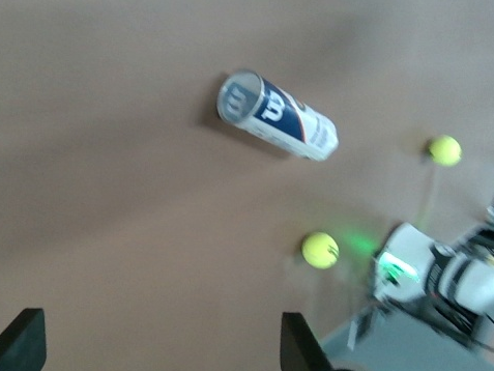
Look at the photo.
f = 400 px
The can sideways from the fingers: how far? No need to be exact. right: 9 cm
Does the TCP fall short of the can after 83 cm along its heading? no
